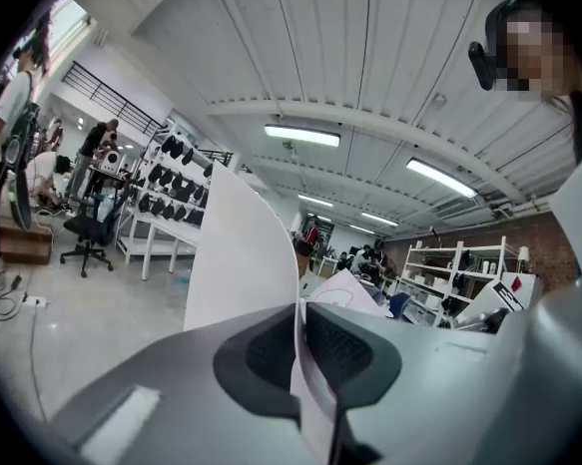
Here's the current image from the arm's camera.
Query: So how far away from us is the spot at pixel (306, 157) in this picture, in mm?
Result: The depth is 3130 mm.
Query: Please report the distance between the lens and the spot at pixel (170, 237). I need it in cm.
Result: The camera is 277.2 cm from the spot at pixel (170, 237).
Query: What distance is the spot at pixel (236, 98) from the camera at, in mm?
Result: The spot at pixel (236, 98) sits about 1895 mm away.
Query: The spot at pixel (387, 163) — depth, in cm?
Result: I'd estimate 222.7 cm.
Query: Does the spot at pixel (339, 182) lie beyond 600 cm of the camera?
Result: No.
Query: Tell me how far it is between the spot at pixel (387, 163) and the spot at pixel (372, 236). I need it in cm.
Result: I'd say 370.1 cm.
